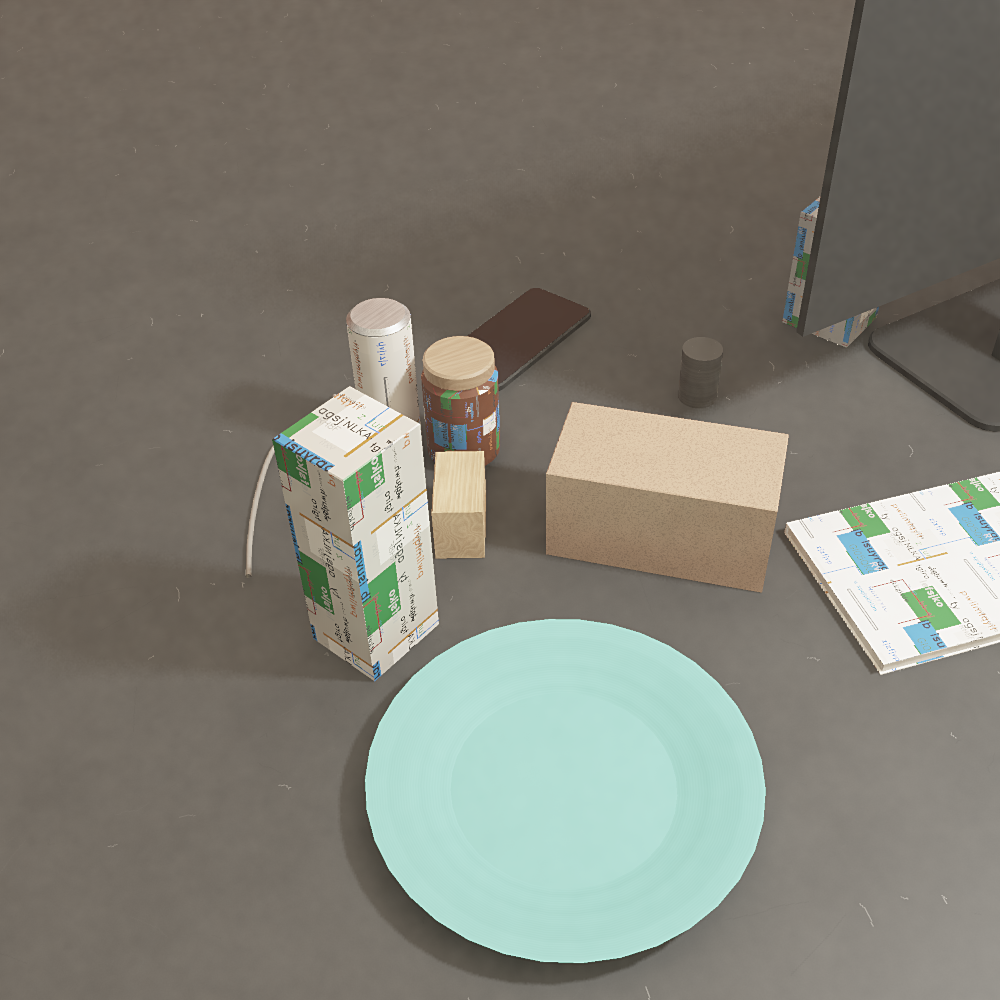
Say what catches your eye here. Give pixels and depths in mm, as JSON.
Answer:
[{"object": "box", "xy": [360, 528], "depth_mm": 760}, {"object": "can", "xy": [384, 354], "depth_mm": 964}]

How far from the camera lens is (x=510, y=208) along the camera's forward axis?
4.429ft

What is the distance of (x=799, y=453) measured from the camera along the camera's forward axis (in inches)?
40.56

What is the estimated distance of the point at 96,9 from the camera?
182.3cm

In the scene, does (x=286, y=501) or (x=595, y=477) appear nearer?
(x=286, y=501)

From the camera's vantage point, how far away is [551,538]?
0.93m

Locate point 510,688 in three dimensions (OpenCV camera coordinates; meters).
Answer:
(0.008, 0.135, 0.843)

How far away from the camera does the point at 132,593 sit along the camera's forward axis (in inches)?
36.60

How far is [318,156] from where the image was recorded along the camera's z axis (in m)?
1.45

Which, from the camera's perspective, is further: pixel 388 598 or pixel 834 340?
pixel 834 340

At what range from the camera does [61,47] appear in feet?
5.64

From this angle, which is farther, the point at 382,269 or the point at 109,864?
the point at 382,269

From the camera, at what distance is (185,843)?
2.519ft

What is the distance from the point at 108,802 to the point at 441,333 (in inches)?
22.46

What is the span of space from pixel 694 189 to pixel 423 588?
0.72m

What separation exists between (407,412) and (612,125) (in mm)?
663

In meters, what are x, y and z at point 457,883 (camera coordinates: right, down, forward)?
(-0.026, 0.238, 0.729)

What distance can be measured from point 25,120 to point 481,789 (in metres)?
1.20
